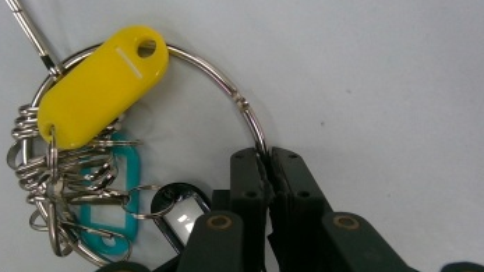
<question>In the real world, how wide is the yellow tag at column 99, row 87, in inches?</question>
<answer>0.8 in</answer>
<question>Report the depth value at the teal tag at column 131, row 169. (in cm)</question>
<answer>10.9 cm</answer>
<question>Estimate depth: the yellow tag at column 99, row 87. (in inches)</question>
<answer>3.6 in</answer>
